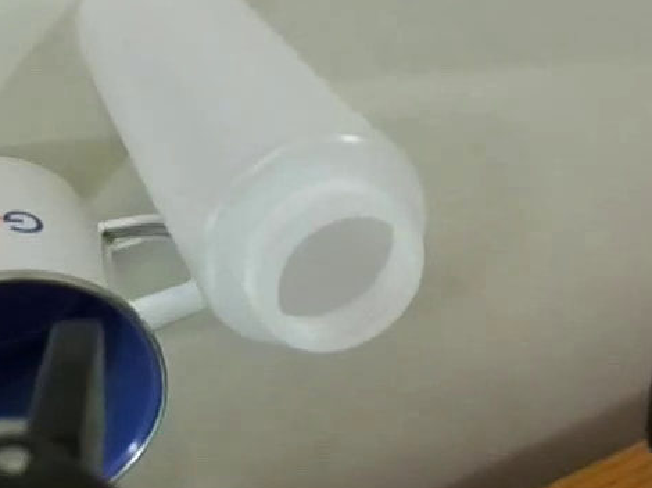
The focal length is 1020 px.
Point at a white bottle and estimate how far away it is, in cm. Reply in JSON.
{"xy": [282, 185], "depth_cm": 19.0}
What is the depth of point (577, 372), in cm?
49.2
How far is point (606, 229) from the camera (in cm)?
44.5
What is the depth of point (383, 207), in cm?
19.3
